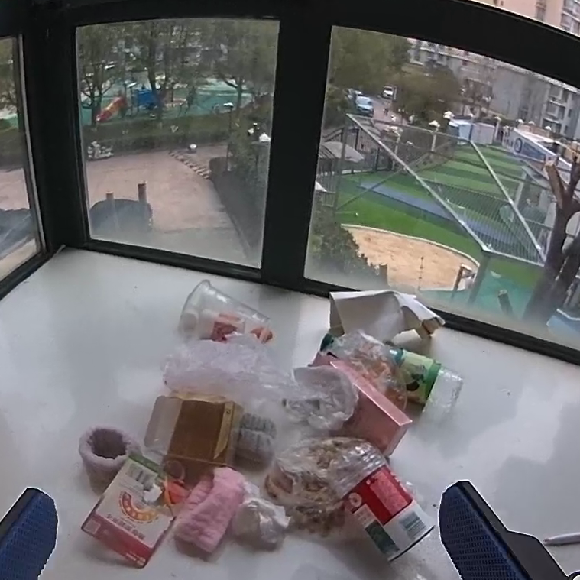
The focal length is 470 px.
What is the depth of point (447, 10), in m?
0.500
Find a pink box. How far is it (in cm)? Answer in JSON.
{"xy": [366, 401], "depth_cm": 58.7}
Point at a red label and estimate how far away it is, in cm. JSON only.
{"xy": [393, 512], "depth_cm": 44.9}
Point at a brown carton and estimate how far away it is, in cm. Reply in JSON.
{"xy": [194, 432], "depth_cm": 55.6}
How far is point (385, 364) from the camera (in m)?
0.641
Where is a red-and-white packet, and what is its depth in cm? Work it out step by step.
Pixel: (129, 512)
Edges: (106, 489), (168, 529)
Span in pixels = sqrt((168 - 106)^2 + (529 - 489)^2) = 74 px
Physical span ≈ 8.2 cm
Depth = focal length * physical span / span in pixels = 470 * 8.2 / 74 = 52.1 cm
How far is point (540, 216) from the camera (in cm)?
66.4
